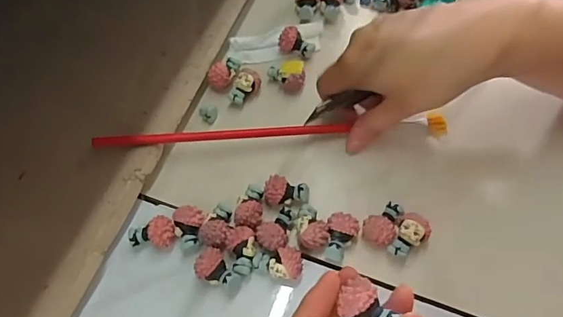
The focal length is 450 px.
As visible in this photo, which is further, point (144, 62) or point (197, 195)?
point (144, 62)

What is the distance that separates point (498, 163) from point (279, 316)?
0.182 meters

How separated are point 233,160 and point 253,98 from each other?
2.14 inches

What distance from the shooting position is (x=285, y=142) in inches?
12.92

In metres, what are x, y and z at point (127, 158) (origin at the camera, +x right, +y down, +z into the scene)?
(-0.107, 0.000, 0.301)

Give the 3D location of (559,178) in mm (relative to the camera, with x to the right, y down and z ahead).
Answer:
(179, 13, 302)

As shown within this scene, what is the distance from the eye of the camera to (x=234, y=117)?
0.341m

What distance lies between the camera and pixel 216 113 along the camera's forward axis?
0.336 meters

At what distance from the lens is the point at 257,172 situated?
319 mm

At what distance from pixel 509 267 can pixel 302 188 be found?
0.438 feet

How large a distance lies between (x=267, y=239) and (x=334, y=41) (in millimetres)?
189

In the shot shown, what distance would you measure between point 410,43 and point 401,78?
20 mm

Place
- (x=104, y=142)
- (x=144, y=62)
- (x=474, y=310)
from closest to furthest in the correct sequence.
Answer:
(x=474, y=310), (x=104, y=142), (x=144, y=62)

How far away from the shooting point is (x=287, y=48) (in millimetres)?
365

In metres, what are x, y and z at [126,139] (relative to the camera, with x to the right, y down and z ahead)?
(-0.108, -0.013, 0.304)

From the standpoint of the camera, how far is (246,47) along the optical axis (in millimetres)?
373

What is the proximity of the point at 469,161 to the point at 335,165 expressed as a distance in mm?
92

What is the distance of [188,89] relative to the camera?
337mm

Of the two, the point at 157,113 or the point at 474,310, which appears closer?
the point at 474,310

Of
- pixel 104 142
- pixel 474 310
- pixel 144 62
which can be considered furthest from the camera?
pixel 144 62

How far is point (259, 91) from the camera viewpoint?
0.346 meters

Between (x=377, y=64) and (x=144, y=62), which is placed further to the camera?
(x=144, y=62)

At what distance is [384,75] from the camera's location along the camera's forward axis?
275 millimetres
